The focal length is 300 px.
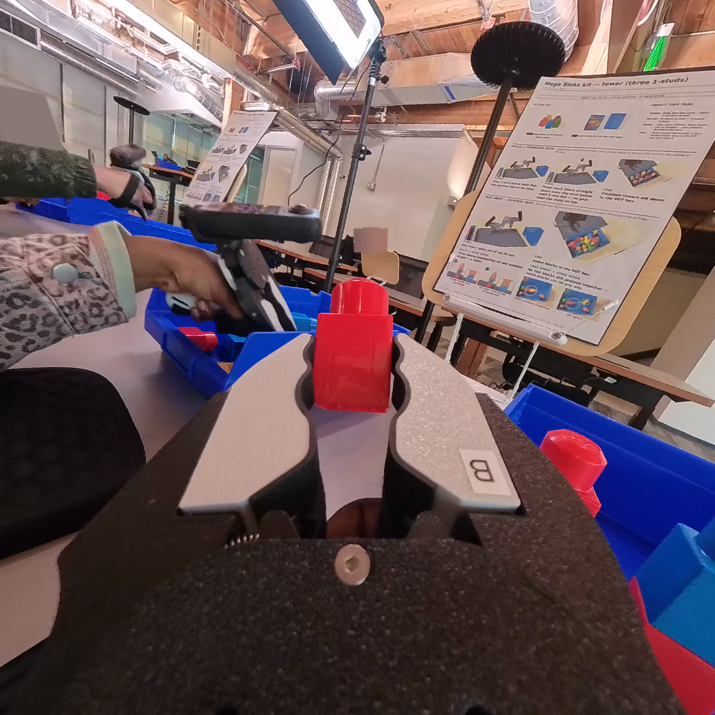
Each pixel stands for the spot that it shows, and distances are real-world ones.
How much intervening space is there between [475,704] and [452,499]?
30mm

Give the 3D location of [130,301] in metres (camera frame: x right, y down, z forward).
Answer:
(-0.201, -0.049, 0.266)

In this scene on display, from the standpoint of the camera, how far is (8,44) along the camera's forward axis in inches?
178.40

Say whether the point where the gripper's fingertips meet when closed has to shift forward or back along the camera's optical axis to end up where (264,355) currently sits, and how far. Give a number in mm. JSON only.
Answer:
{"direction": "forward", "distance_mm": 133}

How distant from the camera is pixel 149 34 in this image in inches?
170.02

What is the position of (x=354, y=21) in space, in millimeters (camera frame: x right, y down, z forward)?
(-6, -734, 655)

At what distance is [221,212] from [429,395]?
27.3 centimetres

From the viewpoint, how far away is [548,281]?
495 millimetres

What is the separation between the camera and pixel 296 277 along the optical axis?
2.72 metres

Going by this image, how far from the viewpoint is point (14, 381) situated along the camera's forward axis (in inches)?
9.53

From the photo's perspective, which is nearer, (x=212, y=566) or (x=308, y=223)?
(x=212, y=566)

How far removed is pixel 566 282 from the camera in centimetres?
48.2

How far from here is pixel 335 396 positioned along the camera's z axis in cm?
12.1

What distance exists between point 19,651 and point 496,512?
0.663 feet

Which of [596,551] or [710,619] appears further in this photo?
[710,619]

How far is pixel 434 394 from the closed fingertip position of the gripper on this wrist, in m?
0.06

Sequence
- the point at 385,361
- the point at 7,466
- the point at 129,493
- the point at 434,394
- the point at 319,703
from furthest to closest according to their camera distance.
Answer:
the point at 7,466 > the point at 385,361 > the point at 434,394 > the point at 129,493 > the point at 319,703

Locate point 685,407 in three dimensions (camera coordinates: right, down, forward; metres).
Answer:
(3.684, 0.567, 3.371)

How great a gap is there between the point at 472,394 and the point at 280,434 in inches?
2.28

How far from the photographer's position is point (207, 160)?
1.20 m

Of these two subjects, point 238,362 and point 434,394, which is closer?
point 434,394

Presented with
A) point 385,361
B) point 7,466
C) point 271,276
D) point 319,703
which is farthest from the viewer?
point 271,276

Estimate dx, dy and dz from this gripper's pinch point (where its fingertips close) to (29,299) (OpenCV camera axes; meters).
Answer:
(-0.232, -0.033, 0.070)

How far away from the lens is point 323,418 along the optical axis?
1.177ft

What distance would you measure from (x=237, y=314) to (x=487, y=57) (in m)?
1.88

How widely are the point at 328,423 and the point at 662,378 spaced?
184.3 centimetres

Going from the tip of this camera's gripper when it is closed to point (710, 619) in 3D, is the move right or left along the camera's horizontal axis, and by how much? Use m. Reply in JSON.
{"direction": "right", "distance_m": 0.144}
